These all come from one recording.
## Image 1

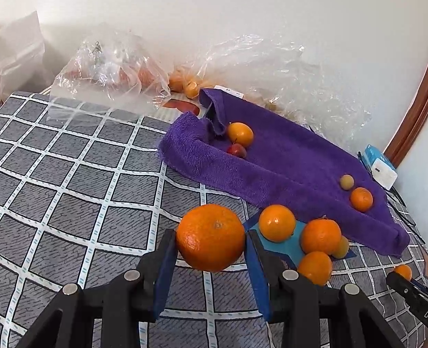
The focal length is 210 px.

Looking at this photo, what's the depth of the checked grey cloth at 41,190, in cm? 13.3
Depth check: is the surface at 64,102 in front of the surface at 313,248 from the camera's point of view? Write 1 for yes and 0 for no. 0
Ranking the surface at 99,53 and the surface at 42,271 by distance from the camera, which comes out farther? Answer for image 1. surface at 99,53
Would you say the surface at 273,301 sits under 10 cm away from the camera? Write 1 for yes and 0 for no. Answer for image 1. 1
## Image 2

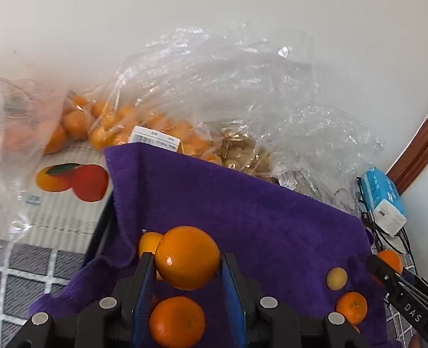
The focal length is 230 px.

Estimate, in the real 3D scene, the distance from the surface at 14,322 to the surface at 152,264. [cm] 13.2
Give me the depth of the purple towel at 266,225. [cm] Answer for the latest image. 26.0
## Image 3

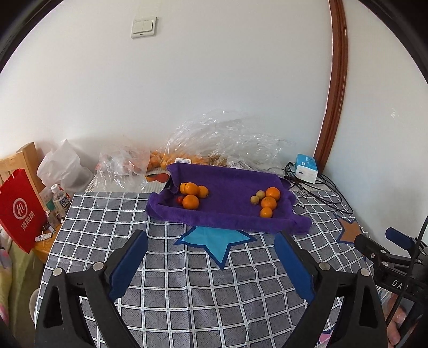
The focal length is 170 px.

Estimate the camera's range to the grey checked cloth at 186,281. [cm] 24.4
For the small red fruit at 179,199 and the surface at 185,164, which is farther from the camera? surface at 185,164
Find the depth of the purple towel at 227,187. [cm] 48.5
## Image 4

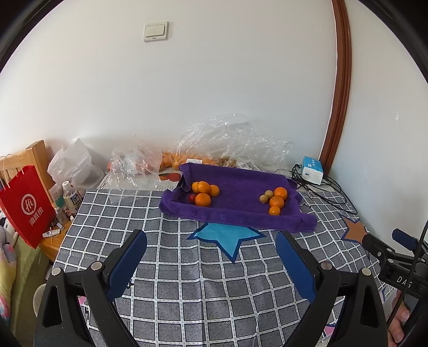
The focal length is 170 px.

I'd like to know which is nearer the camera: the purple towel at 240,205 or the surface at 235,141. purple towel at 240,205
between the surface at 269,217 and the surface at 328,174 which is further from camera surface at 328,174
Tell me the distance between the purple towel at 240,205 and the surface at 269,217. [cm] 9.4
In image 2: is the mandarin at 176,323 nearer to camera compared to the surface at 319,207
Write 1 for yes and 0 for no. 1
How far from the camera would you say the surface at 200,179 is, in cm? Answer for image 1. 20.8
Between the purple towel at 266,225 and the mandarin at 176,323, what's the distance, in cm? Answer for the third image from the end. 16.4
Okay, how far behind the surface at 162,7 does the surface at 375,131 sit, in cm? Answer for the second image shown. 18.6
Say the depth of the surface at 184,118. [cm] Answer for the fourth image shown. 57.5
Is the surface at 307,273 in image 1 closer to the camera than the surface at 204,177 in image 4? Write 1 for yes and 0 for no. 1
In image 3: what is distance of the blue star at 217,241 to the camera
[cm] 33.5
